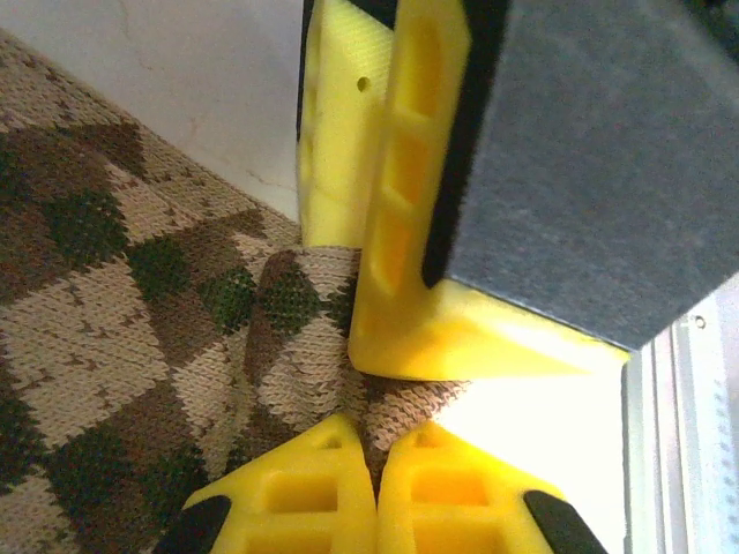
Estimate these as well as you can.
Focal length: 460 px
front-most of point (285,137), point (109,188) = point (109,188)
front-most of point (234,379), point (468,376) = point (468,376)
point (234,379) to the brown-cream diamond-patterned sock at (105,335) straight line (cm) = 3
